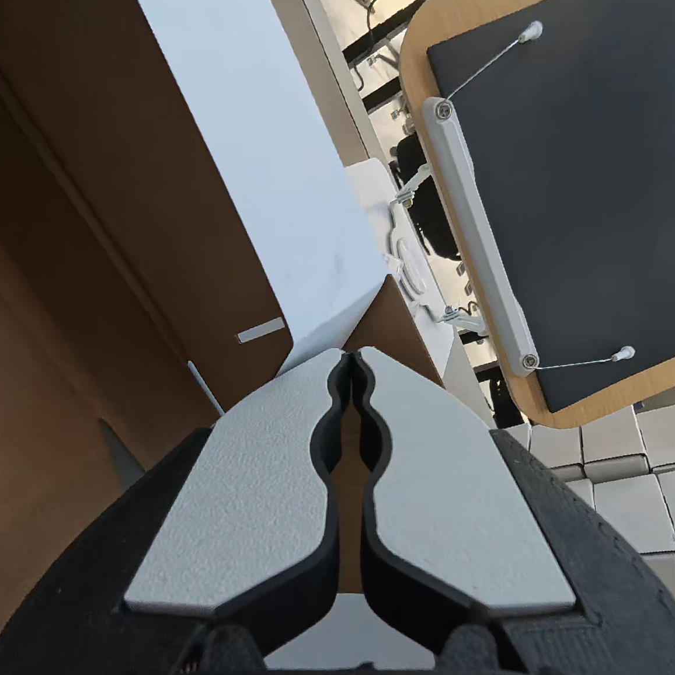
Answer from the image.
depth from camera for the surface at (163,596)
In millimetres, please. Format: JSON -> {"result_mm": 62}
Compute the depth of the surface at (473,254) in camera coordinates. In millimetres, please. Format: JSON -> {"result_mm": 359}
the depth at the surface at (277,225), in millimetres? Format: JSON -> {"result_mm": 113}
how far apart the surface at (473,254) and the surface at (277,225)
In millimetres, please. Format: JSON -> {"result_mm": 274}
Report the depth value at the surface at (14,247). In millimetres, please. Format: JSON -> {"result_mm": 160}
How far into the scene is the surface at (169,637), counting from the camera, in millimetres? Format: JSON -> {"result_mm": 57}
